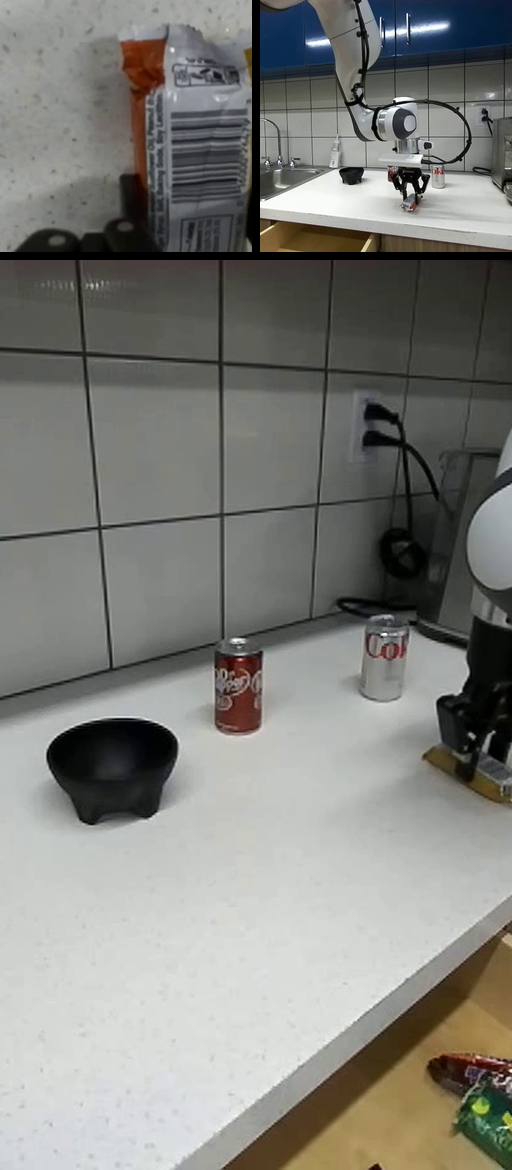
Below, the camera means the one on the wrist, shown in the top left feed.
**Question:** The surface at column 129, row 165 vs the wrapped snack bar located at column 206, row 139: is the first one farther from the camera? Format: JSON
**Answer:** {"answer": true}

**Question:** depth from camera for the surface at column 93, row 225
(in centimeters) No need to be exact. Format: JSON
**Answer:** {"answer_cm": 19}

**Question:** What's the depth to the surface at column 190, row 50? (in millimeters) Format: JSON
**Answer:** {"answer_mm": 146}

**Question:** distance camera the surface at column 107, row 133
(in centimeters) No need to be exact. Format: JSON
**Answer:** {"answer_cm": 17}

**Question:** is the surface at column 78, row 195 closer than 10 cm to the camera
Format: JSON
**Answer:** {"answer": false}

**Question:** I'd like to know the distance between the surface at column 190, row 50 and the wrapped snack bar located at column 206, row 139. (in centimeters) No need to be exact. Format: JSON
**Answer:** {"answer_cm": 3}

